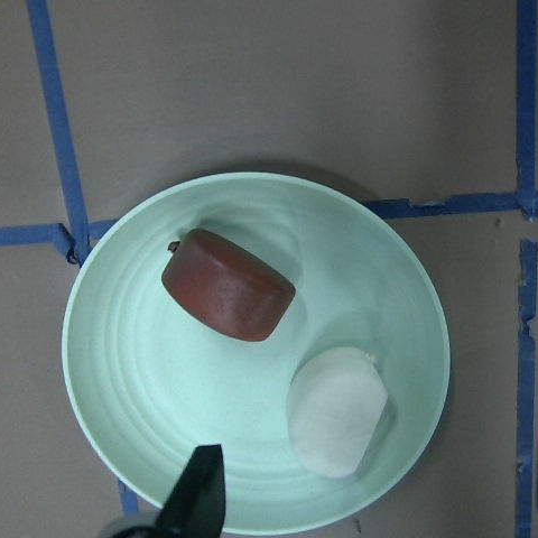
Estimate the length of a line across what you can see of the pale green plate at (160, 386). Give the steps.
Physical span ≈ 19.5 cm
Edges: (74, 286), (439, 417)
Span in pixels = √((439 - 74)² + (417 - 286)²) = 388 px
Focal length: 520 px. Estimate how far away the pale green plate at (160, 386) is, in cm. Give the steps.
Distance = focal length · physical span / span in pixels = 520 · 19.5 / 388 = 26.1 cm
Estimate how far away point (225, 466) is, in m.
0.301
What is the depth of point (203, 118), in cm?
26.3
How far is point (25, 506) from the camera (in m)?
0.315
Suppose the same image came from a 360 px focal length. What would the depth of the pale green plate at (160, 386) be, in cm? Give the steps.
Distance = focal length · physical span / span in pixels = 360 · 19.5 / 388 = 18.1 cm
